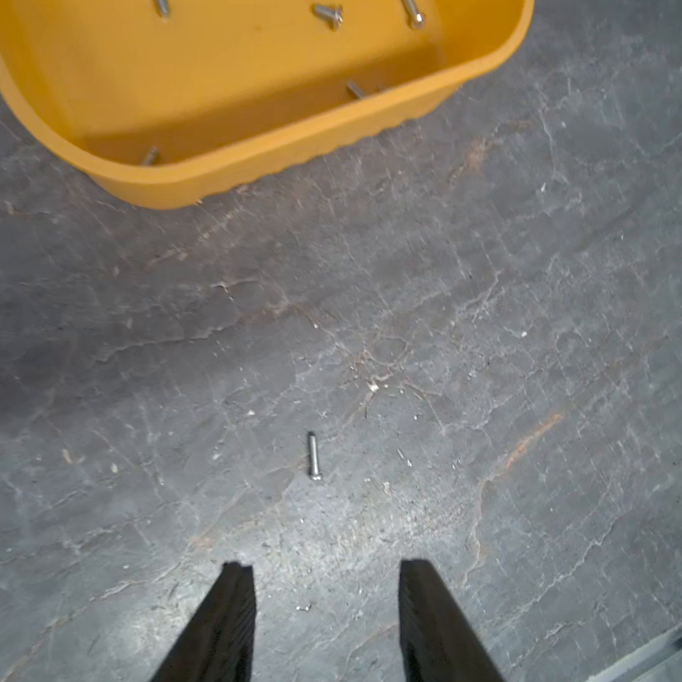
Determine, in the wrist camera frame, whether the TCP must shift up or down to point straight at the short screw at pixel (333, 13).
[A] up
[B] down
[A] up

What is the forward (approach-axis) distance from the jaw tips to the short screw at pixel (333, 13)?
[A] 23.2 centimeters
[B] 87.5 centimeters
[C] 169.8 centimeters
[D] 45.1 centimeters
[A] 23.2 centimeters

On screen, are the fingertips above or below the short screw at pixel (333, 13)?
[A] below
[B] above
[A] below

